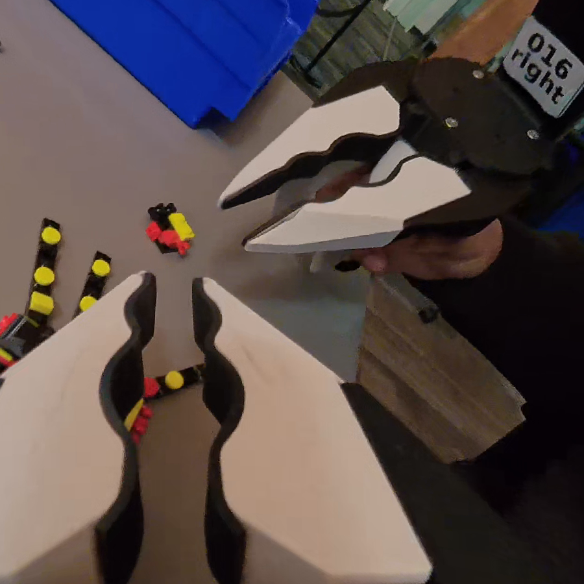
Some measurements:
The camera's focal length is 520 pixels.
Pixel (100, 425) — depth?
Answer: 79 millimeters.
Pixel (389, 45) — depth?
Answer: 5030 millimeters.
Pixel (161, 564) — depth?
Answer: 176 millimeters.
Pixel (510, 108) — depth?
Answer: 284 millimeters.
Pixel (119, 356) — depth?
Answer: 96 millimeters.
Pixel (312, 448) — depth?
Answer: 82 millimeters.
